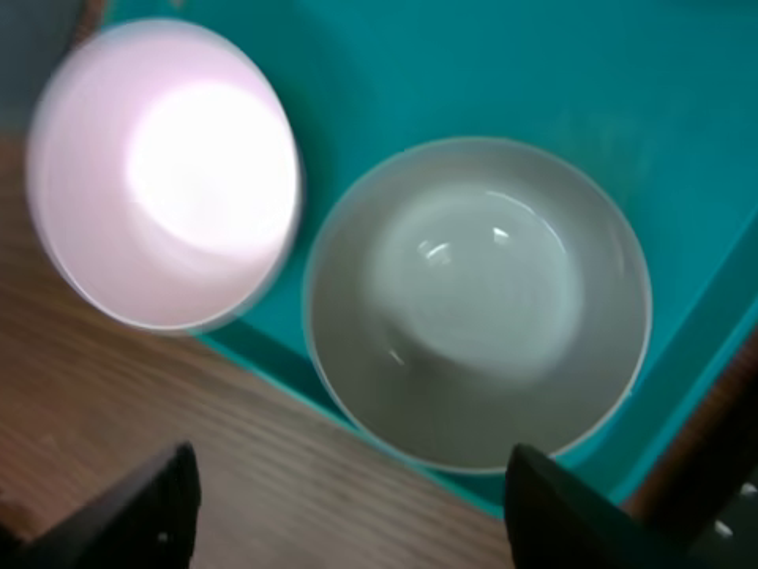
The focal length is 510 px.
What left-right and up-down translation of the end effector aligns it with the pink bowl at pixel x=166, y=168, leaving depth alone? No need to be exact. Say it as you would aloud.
Eight centimetres to the left, then two centimetres up.
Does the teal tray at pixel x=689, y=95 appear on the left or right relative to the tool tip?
Right.
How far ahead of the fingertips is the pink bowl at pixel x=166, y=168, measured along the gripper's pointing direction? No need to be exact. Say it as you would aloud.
Sixteen centimetres.
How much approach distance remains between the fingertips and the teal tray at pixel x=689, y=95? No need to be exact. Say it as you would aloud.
Fourteen centimetres.
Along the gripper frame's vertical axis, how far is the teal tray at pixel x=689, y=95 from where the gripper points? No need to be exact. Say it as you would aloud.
Six centimetres up.
